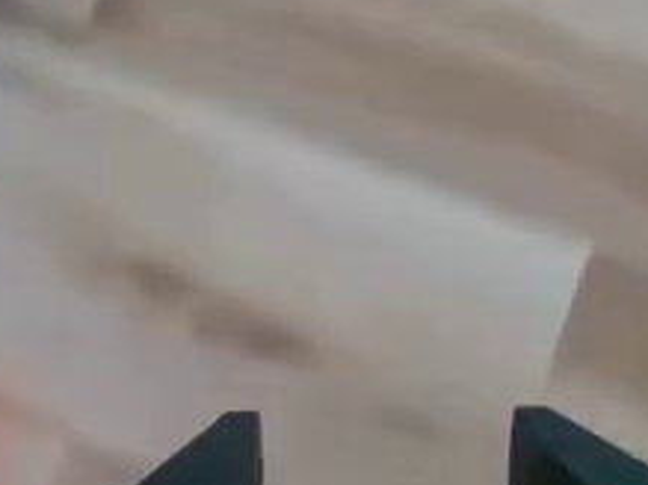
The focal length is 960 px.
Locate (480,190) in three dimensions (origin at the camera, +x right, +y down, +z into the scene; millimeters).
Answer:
(40, -13, 250)

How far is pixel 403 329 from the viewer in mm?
243

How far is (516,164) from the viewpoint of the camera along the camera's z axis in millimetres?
252

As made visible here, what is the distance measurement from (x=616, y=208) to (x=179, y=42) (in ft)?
0.40

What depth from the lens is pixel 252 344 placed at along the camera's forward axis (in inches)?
9.51

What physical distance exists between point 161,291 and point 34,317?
33 millimetres

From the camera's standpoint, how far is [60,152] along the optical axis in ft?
0.83

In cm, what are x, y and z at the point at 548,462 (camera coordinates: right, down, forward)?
(2.1, 2.1, 9.1)

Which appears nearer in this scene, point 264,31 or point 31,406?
point 31,406

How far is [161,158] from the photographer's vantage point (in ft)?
0.82

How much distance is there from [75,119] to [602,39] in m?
0.14

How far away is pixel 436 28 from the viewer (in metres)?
0.26

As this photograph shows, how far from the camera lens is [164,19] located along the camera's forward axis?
0.26 meters

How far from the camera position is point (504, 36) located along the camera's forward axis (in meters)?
0.26

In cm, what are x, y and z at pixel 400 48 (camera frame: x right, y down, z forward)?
(2.0, -5.1, 25.8)

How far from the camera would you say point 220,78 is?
0.840ft

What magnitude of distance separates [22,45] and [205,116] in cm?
5.4

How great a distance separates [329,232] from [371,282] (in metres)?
0.02

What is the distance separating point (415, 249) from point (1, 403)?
111 mm
